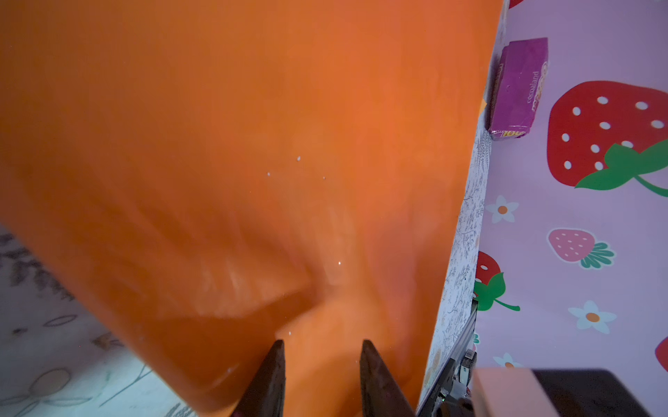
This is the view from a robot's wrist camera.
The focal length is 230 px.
To point right at the glossy orange wrapping paper at (332, 94), I need to shift 5 mm to the right and 87 mm up.
Only counting the approach direction, the glossy orange wrapping paper at (332, 94) is forward of the fingertip plane by 44 mm.
